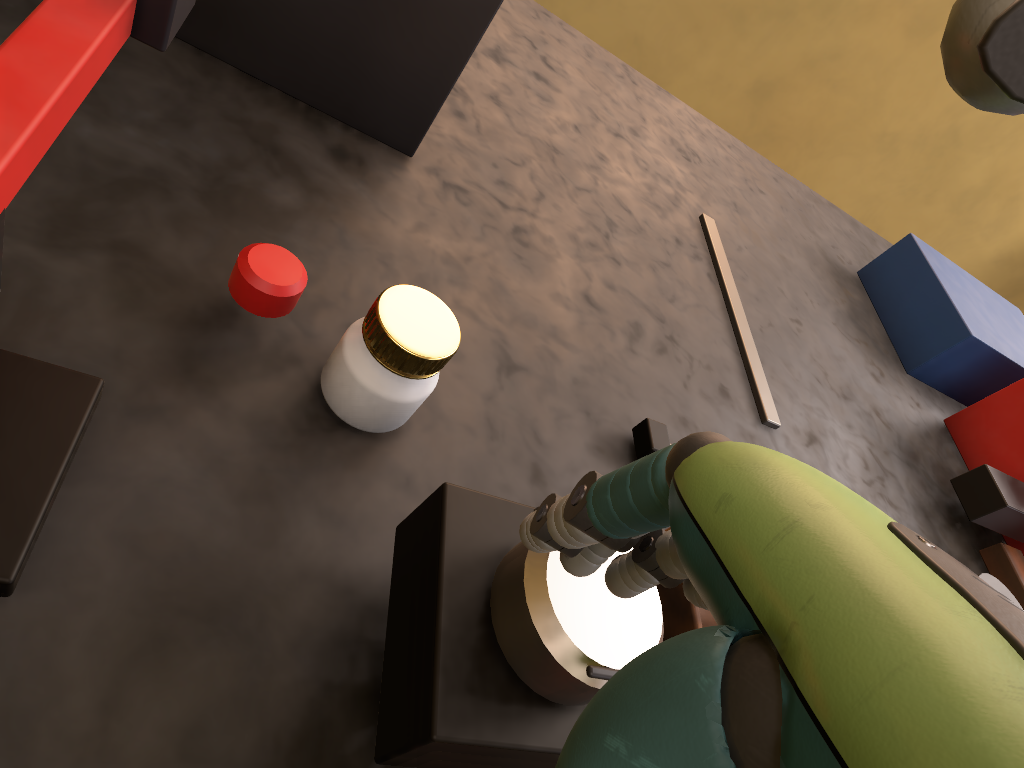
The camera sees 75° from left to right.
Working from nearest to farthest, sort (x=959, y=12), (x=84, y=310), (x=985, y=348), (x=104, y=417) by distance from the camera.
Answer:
1. (x=959, y=12)
2. (x=104, y=417)
3. (x=84, y=310)
4. (x=985, y=348)

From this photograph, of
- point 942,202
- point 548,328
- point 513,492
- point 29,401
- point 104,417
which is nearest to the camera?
point 29,401

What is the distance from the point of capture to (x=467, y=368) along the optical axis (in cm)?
44.2

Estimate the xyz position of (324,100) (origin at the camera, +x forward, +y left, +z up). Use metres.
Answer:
(0.498, 0.139, 0.210)

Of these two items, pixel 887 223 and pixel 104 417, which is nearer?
pixel 104 417

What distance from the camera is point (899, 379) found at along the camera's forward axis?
34.35 inches

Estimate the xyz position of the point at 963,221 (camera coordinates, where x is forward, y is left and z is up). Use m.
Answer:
(2.408, -1.616, 0.582)

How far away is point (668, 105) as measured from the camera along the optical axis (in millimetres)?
965

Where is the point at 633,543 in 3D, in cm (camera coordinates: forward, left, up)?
(21.2, -3.8, -5.0)

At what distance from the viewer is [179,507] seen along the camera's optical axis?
0.295m

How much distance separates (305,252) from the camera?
0.419 metres

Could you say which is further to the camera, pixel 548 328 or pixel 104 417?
pixel 548 328

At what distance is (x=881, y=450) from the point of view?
72.4 cm

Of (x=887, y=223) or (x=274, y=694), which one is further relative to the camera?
(x=887, y=223)

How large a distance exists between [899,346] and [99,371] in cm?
94.5

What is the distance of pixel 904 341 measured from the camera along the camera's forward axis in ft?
3.004

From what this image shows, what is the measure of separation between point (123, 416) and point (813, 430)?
0.594 metres

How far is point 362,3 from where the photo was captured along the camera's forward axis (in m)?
0.446

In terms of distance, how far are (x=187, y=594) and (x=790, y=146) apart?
90.69 inches

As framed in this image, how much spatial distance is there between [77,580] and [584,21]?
6.379ft

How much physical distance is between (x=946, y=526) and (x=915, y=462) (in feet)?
0.255

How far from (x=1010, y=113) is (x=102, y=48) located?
296mm

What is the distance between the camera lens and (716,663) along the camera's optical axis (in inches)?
3.57
